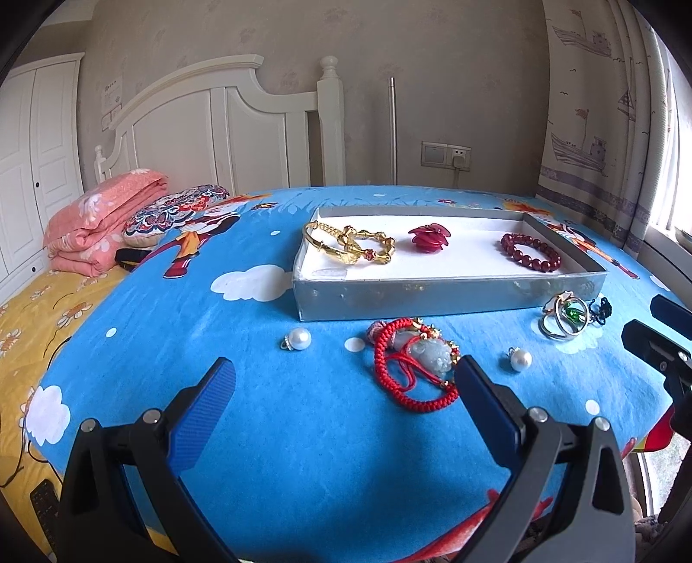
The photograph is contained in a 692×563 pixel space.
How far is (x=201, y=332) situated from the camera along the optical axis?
0.17 metres

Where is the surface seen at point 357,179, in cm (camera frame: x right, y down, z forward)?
(4.5, -36.9, 88.7)

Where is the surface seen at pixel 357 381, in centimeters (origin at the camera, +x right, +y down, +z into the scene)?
(0.7, 5.2, 13.8)

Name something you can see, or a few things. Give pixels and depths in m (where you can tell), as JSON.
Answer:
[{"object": "blue cloth", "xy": [303, 455], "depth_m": 0.101}, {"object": "red cord bracelet", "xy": [413, 368]}]

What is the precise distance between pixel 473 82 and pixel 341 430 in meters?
1.00

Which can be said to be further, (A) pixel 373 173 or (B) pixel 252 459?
(A) pixel 373 173

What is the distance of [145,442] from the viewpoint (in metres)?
0.05

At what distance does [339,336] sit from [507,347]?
11.2 centimetres

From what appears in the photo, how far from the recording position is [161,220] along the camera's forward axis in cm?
56.9

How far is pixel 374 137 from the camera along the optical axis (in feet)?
2.62

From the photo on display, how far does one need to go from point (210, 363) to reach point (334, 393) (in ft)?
0.27

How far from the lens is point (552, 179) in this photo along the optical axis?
0.52 meters

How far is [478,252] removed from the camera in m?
0.26

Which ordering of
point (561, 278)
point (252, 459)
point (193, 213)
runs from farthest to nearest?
1. point (193, 213)
2. point (561, 278)
3. point (252, 459)

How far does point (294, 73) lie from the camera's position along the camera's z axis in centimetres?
71.2

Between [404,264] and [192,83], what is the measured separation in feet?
3.74

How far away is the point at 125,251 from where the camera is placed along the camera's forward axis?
0.60 meters

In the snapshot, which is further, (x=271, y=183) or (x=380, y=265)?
(x=271, y=183)
